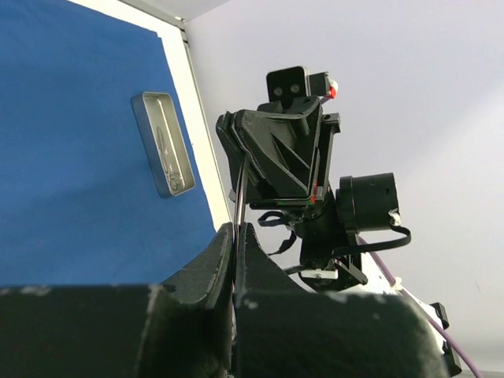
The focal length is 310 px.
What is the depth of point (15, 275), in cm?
34.7
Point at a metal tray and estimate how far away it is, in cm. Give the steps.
Pixel: (153, 108)
Edges: (149, 92), (179, 194)
Apparent size = sqrt((179 - 149)^2 + (194 - 92)^2) = 106 px
Actual size ≈ 20.6 cm
Depth = focal length * actual size / apparent size = 310 * 20.6 / 106 = 60.2 cm
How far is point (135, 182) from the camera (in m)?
0.54
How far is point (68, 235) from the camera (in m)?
0.41
